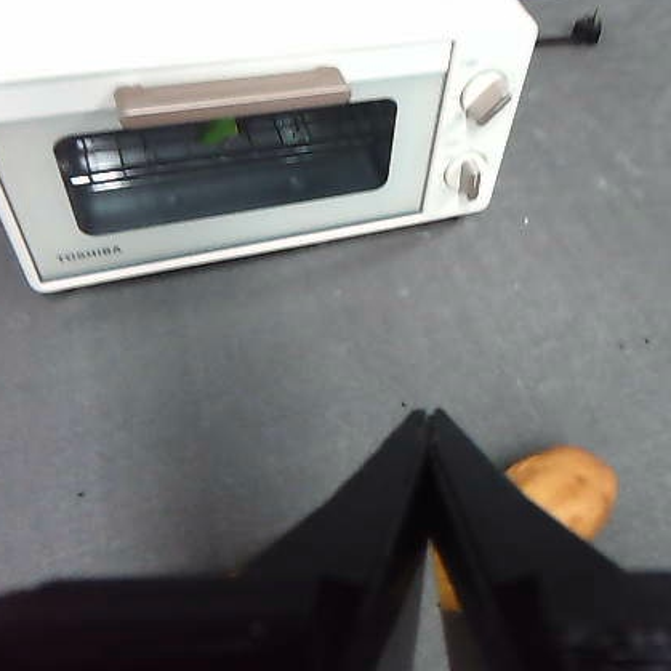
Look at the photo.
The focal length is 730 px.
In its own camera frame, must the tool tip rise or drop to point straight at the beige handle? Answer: up
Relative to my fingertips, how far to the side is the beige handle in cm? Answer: left 14.2 centimeters
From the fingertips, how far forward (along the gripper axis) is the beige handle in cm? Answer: 32.0 centimeters
